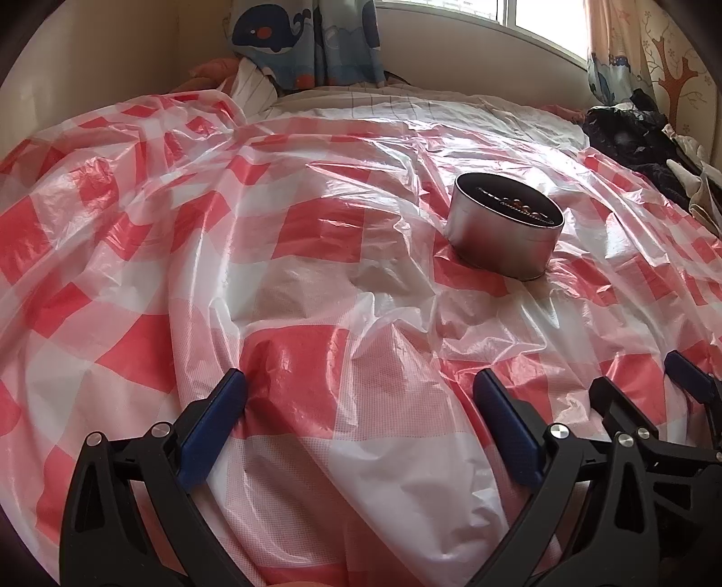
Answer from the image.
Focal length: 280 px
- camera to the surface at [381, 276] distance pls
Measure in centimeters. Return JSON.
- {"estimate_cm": 15.8}
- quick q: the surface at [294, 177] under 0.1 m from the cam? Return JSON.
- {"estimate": false}
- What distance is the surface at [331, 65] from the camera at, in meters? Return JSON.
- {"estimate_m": 0.711}
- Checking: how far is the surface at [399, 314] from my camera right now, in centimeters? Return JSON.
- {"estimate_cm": 13.1}
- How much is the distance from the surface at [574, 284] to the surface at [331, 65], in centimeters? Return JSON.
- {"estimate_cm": 97.9}
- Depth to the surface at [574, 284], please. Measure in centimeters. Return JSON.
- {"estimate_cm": 17.3}
